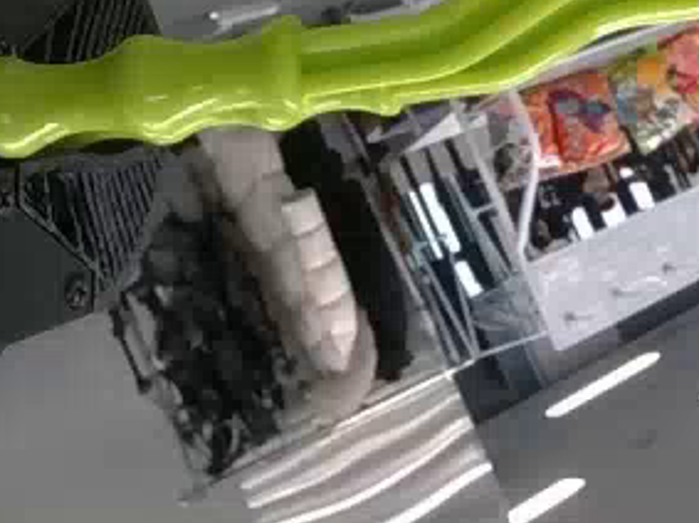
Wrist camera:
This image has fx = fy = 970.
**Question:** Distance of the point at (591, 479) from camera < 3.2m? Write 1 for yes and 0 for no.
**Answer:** 0

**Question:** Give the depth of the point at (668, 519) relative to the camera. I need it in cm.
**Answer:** 470.8cm

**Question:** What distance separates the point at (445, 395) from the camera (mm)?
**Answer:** 4322mm

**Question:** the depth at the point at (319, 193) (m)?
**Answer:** 3.867m

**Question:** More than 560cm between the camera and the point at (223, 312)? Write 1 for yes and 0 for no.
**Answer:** 0

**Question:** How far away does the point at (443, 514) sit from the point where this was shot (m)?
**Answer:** 4.314m

